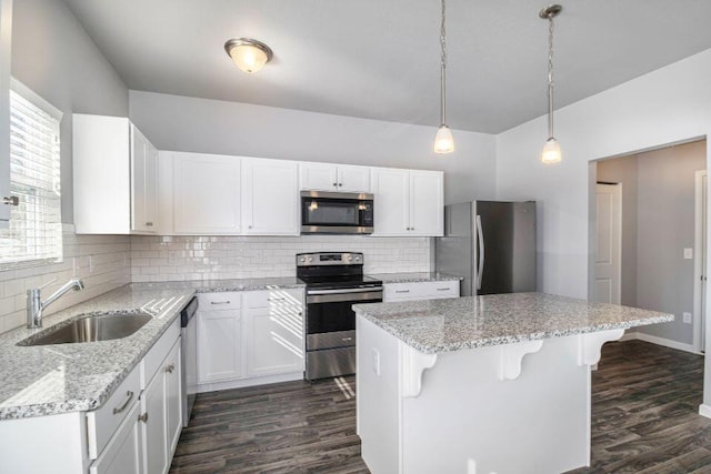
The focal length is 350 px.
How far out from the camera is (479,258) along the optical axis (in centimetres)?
357

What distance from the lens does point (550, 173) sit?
153 inches

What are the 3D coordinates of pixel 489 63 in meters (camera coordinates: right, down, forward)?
(1.08, -1.40, 2.78)

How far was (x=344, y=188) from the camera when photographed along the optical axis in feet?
11.8

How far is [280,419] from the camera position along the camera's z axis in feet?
8.46

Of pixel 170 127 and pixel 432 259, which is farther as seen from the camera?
pixel 432 259

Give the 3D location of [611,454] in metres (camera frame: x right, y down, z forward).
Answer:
(1.59, 1.35, 2.14)

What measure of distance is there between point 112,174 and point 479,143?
410 centimetres

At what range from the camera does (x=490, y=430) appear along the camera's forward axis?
1.79m

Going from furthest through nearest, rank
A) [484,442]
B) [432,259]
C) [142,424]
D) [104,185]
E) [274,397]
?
[432,259]
[274,397]
[104,185]
[484,442]
[142,424]

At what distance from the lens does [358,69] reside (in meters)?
2.85

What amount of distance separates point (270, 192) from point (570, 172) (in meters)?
3.13

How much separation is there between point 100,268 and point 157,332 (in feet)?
4.38

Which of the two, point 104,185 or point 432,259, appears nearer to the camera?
point 104,185

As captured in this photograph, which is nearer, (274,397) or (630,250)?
(274,397)

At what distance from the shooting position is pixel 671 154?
4.12 metres

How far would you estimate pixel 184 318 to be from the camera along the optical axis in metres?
2.35

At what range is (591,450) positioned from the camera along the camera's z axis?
7.19 feet

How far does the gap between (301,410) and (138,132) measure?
2363mm

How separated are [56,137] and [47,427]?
1.72 meters

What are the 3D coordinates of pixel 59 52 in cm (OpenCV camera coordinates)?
(-173, -108, 202)

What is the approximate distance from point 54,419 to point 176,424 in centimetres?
136

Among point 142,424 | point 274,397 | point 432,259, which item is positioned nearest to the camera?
point 142,424
